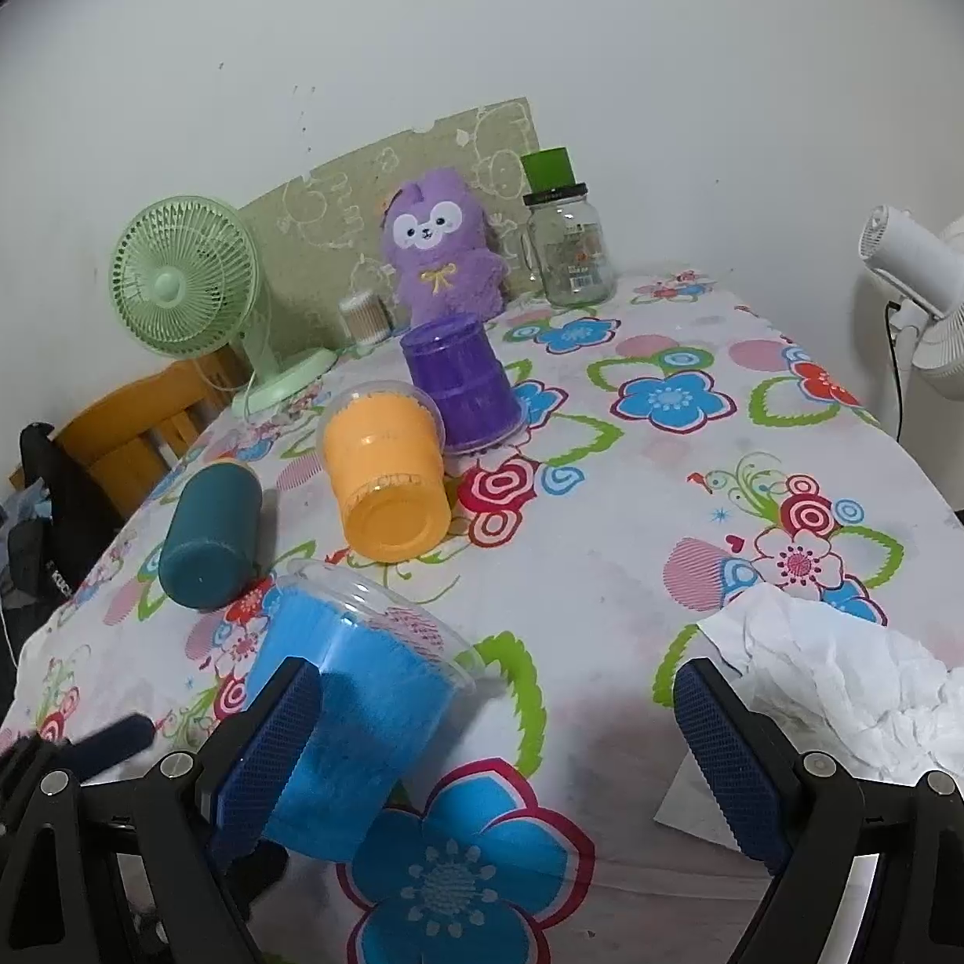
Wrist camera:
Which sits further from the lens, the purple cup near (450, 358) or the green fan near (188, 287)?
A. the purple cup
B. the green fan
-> B
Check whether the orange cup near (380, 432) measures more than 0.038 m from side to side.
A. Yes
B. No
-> A
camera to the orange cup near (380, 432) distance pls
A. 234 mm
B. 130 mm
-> A
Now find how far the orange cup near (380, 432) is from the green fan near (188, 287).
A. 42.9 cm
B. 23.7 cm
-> A
